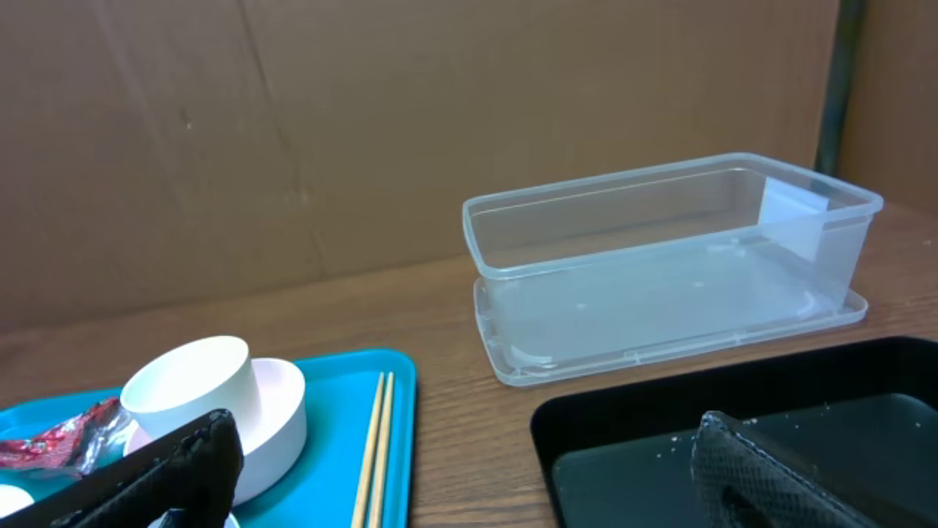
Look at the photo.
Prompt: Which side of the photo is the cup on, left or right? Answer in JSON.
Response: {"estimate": "left"}

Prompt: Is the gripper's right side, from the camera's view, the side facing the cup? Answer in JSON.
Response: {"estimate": "no"}

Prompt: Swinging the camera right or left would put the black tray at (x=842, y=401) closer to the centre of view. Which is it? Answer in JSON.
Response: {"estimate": "right"}

